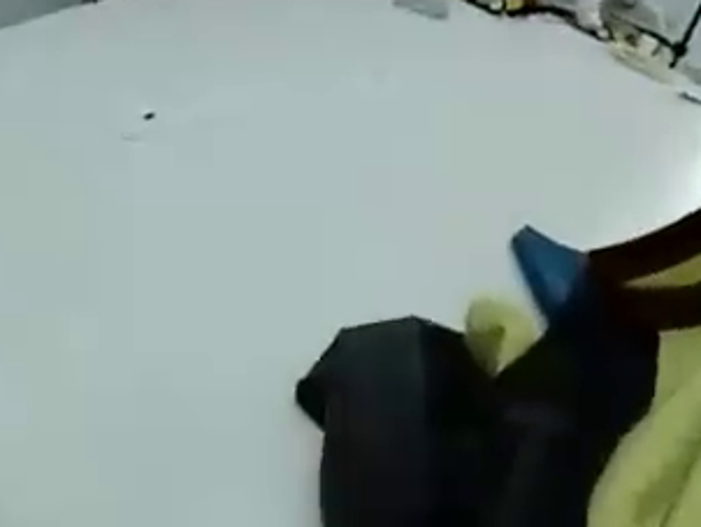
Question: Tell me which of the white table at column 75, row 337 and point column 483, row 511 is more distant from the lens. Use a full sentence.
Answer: Comparing how far the white table at column 75, row 337 and point column 483, row 511 are from the camera, the farther is the white table at column 75, row 337.

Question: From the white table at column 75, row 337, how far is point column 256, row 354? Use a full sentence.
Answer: Point column 256, row 354 lies at a distance from the white table at column 75, row 337 of about 8.4 cm.

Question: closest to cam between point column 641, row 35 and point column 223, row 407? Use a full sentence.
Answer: Looking at point column 641, row 35 and point column 223, row 407, what sits nearer the lens is point column 223, row 407.

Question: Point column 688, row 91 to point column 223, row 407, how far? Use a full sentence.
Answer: The distance of point column 688, row 91 from point column 223, row 407 is about 156.8 cm.

